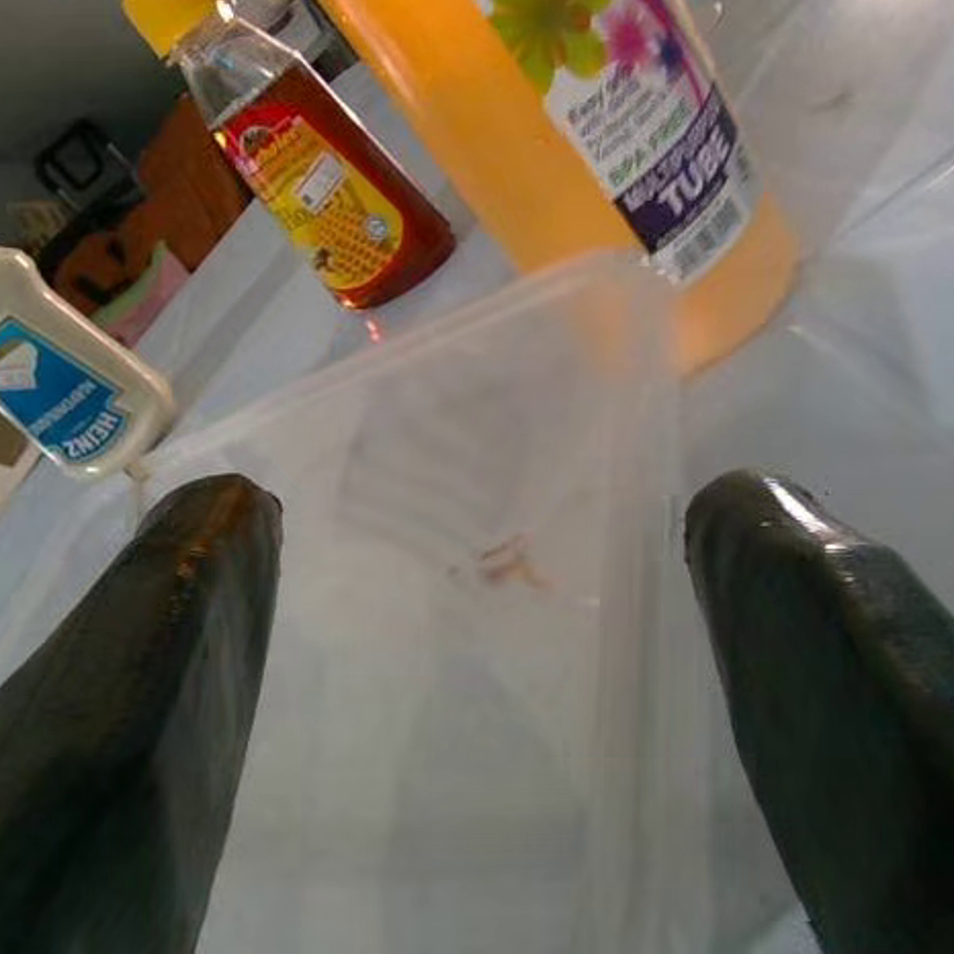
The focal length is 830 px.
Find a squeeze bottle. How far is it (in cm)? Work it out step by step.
Position in the image: (371, 236)
Edges: (230, 159), (324, 84)
Size in the image = √((324 − 230)² + (159 − 84)²) = 120 px
Physical size ≈ 4.2 cm
Distance = focal length × physical size ÷ size in the image = 830 × 4.2 ÷ 120 = 29.1 cm
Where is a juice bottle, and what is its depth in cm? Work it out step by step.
Position in the image: (498, 62)
Edges: (467, 198), (694, 33)
Size in the image = √((694 − 467)² + (198 − 33)²) = 281 px
Physical size ≈ 5.1 cm
Distance = focal length × physical size ÷ size in the image = 830 × 5.1 ÷ 281 = 15.1 cm
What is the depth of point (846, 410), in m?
0.142
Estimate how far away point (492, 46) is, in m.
0.144
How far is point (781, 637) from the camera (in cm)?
7.6
